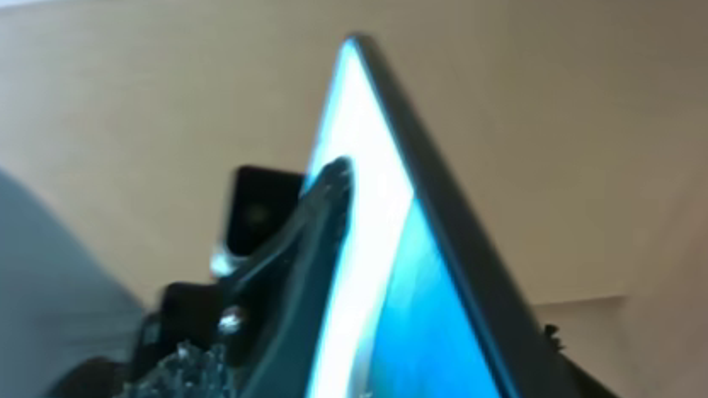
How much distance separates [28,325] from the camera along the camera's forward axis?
145.8 cm

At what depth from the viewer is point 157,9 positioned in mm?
431

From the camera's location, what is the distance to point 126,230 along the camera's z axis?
679 mm

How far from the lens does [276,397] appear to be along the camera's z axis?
130 millimetres

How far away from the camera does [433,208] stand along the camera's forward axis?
0.091 metres

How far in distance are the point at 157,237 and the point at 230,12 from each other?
1.163ft

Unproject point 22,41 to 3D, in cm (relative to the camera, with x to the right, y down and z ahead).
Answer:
(-26.7, -12.8, 45.2)

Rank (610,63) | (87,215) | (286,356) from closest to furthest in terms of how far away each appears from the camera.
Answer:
(286,356) < (610,63) < (87,215)

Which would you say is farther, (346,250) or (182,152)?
(182,152)

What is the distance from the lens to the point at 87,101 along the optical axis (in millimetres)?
507

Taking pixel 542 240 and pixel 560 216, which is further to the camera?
pixel 542 240

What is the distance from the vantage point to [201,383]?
0.084 metres

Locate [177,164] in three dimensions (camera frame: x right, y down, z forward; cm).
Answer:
(-18.2, -3.7, 58.2)

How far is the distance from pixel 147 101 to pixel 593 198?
511mm

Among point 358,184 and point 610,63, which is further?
point 610,63

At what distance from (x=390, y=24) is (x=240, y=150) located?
0.211 m

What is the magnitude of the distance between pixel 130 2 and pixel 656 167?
22.06 inches

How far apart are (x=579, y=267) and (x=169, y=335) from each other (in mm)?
743

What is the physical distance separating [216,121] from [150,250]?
26.2cm

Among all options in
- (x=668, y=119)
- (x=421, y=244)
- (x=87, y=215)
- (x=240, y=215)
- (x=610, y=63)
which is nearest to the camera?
(x=421, y=244)

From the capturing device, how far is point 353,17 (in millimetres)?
442

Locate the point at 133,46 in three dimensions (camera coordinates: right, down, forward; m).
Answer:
(-0.182, -0.126, 0.460)

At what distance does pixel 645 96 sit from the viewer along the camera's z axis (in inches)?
20.44
